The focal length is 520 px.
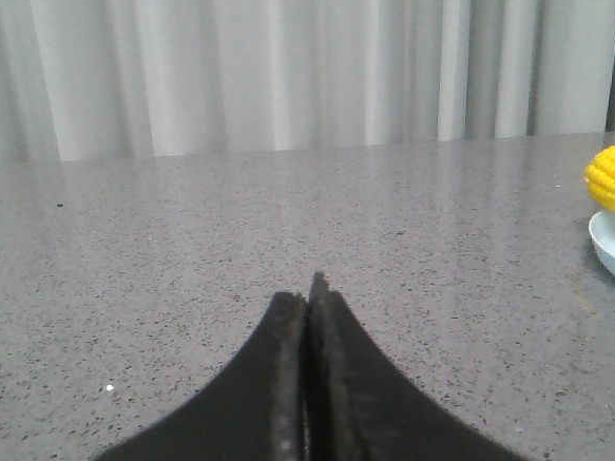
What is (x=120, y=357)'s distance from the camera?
0.939 ft

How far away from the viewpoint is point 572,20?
712mm

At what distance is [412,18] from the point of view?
695mm

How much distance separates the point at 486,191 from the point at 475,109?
280 mm

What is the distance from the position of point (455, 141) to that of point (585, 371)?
528 mm

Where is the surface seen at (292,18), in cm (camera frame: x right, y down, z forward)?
(-1.9, -27.7, 66.9)

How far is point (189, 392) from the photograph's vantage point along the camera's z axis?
0.254 m

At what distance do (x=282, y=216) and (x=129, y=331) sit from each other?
200 mm

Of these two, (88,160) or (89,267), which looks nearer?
(89,267)

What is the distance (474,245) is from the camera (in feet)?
1.311

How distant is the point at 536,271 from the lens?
354mm

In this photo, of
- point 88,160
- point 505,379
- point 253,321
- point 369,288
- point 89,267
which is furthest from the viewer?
point 88,160

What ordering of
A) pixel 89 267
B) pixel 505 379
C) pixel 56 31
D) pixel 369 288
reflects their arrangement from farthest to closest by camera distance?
pixel 56 31 → pixel 89 267 → pixel 369 288 → pixel 505 379

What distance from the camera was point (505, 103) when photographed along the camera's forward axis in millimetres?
741

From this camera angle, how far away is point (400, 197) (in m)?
0.514

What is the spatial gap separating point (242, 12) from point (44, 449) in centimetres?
57.9

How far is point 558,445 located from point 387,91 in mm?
581

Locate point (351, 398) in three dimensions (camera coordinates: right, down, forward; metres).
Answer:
(0.006, 0.024, 0.075)

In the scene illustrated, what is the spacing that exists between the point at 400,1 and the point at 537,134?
0.966 feet

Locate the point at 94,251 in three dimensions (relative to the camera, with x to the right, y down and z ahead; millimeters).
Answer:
(-174, 17, 427)

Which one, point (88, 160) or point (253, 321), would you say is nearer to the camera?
point (253, 321)

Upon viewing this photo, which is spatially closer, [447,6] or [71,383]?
[71,383]

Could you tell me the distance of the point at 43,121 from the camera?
2.340ft
